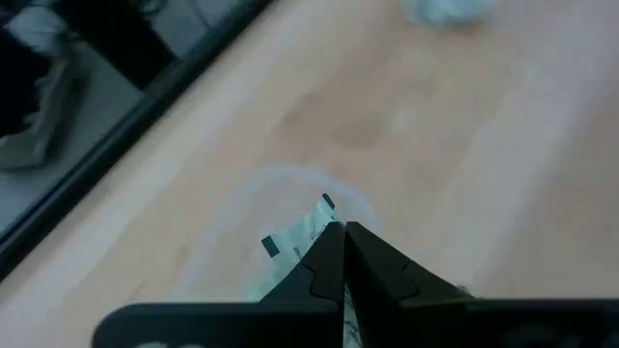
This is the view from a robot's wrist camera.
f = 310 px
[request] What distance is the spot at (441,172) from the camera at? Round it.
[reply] Approx. 0.21 m.
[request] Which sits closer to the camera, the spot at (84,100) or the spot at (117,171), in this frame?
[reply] The spot at (117,171).
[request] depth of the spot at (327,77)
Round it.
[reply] Approx. 0.27 m.
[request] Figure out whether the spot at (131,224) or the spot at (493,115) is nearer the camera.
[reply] The spot at (493,115).
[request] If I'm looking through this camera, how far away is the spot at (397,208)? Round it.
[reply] Approx. 0.21 m.
